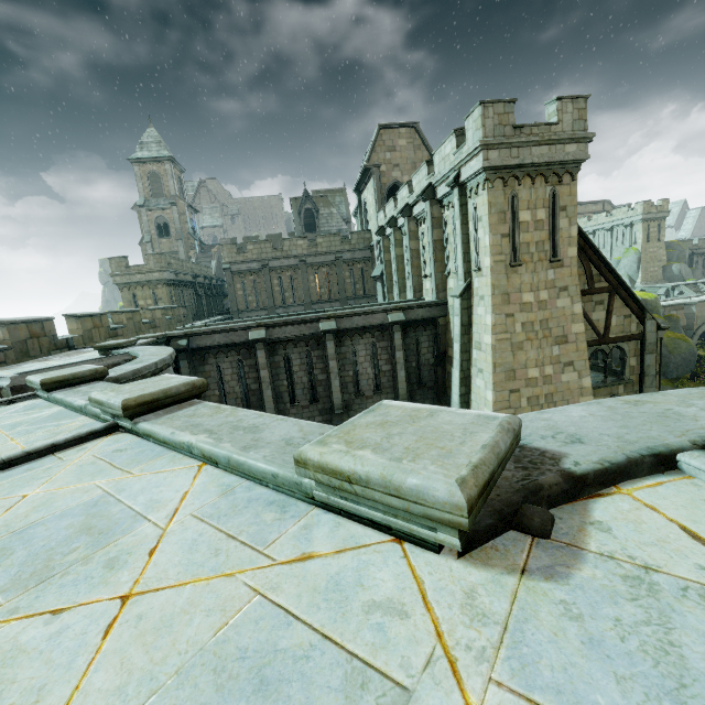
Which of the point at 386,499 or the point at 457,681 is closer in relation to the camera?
the point at 457,681

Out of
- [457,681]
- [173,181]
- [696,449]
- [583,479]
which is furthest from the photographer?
[173,181]

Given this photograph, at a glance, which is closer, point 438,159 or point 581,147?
point 581,147

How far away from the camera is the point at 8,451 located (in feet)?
11.7

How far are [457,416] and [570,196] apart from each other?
47.4 ft

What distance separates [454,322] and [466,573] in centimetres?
1452

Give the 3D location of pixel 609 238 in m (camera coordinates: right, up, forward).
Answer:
(37.56, 16.65, 51.47)

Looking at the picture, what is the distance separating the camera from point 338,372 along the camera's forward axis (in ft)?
54.9

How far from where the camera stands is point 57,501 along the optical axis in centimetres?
245

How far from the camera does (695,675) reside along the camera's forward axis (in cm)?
103

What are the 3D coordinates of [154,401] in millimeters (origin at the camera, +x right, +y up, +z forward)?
(-2075, -514, 3699)

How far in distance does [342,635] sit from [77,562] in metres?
1.48

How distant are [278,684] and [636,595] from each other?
1298 mm

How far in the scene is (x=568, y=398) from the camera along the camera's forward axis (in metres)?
13.9

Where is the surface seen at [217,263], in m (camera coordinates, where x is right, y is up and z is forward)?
(-18.55, 12.19, 48.47)

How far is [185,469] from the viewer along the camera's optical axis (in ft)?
8.87

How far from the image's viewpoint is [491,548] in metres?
1.59

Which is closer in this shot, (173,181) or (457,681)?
(457,681)

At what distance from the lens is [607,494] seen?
1865 mm

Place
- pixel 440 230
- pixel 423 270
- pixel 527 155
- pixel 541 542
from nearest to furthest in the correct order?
pixel 541 542
pixel 527 155
pixel 440 230
pixel 423 270

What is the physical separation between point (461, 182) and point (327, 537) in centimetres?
1481

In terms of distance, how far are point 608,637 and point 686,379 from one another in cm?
3877

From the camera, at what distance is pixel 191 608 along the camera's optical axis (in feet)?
4.77
